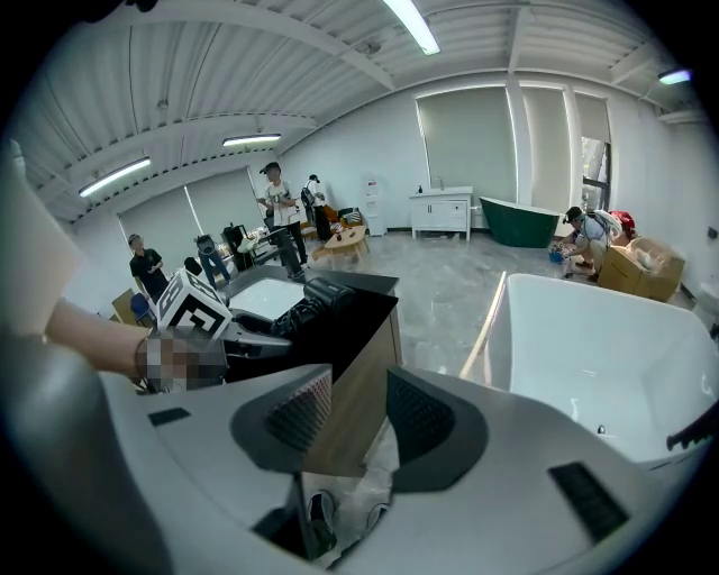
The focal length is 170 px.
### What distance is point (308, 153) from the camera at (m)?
about 3.601 m

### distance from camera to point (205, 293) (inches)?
about 5.7 in

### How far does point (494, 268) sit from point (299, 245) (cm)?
about 270.9 cm

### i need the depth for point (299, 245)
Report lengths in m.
about 2.545 m

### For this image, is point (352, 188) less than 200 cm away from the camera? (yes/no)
no

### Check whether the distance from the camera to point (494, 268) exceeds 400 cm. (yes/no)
no

